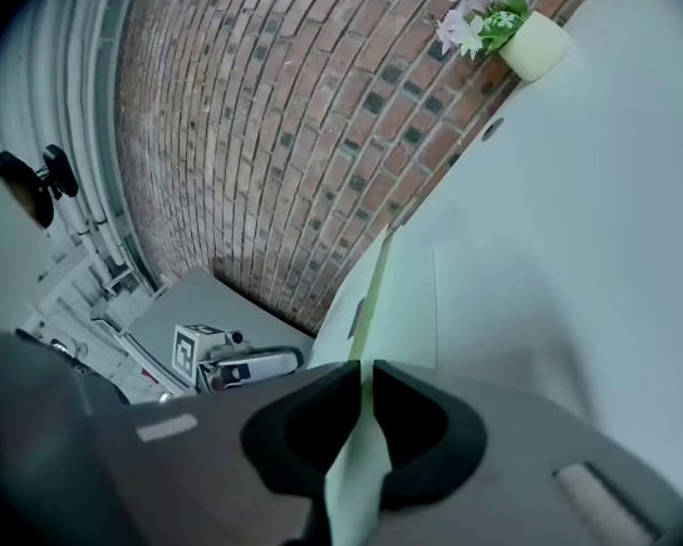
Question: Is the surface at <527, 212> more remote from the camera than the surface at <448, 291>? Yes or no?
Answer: No

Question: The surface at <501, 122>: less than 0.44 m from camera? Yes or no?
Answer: Yes

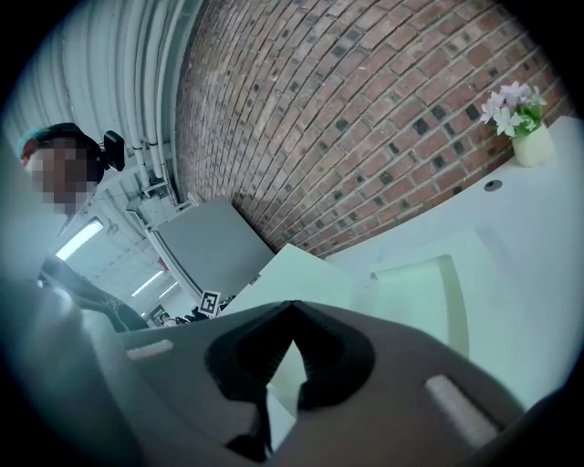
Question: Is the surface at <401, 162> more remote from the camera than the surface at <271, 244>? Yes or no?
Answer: No

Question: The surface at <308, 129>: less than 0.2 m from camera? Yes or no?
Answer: No

